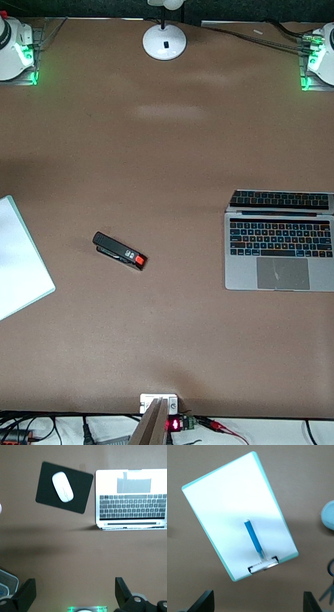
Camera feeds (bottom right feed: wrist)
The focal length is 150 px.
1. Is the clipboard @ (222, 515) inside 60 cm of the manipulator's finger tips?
Yes.
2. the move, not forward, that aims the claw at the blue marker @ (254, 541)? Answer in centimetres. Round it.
3 cm left, 2 cm up.
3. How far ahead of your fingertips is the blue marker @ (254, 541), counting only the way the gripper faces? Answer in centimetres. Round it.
27 cm.
